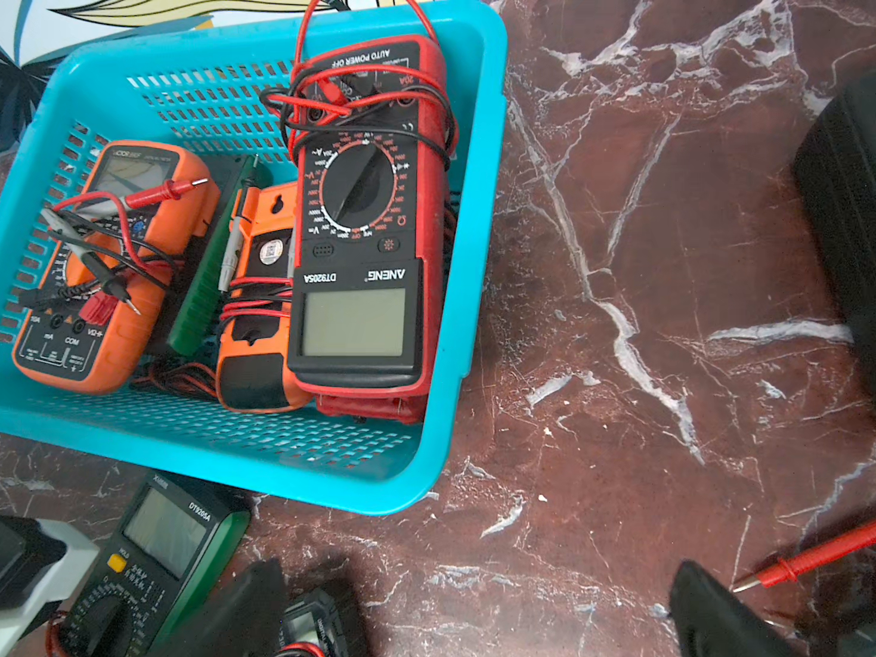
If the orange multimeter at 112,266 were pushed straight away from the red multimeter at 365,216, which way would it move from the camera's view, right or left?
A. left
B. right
A. left
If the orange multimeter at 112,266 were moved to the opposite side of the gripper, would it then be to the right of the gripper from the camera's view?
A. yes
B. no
A. yes
